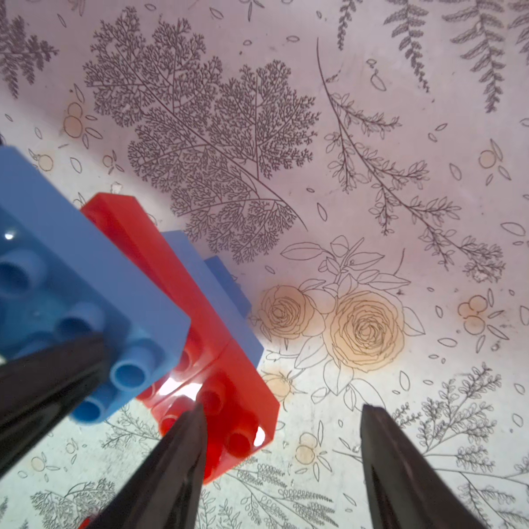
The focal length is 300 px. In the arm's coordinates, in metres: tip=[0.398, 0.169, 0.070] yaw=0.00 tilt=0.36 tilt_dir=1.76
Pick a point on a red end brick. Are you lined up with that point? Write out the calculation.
Red end brick: pixel (234, 411)
Spot straight below the gripper: (299, 354)
Gap right in the picture ≈ -0.021 m
Gap up in the picture ≈ 0.004 m
Picture right, in the arm's axes = (cos(yaw), sin(yaw)) = (cos(0.00), sin(0.00)) = (1.000, 0.000)
Picture up, in the arm's axes = (-sin(yaw), cos(yaw)) = (0.000, 1.000)
Move = gap right · picture right + gap up · picture up = -0.021 · (1.000, 0.000) + 0.004 · (0.000, 1.000) = (-0.021, 0.004) m
New position = tip + move = (0.398, 0.169) + (-0.021, 0.004) = (0.377, 0.173) m
Length of the move = √((-0.021)² + 0.004²) = 0.021 m
Lined up (within 0.02 m)? 0.021 ≥ 0.02, so no
